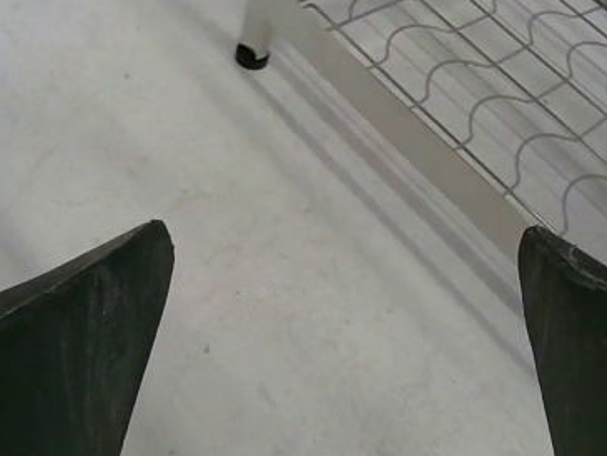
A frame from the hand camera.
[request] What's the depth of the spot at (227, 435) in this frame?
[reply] It's about 30.7 cm away.
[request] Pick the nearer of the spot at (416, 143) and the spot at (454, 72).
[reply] That would be the spot at (416, 143).
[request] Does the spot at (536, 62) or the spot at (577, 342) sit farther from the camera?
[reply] It's the spot at (536, 62).
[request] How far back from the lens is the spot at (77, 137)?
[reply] Maybe 38.1 cm.
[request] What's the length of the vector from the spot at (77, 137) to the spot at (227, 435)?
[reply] Close to 18.8 cm.
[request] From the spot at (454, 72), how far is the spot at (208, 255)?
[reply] Best guess: 25.0 cm.
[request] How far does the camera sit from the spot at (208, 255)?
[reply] Approximately 35.6 cm.
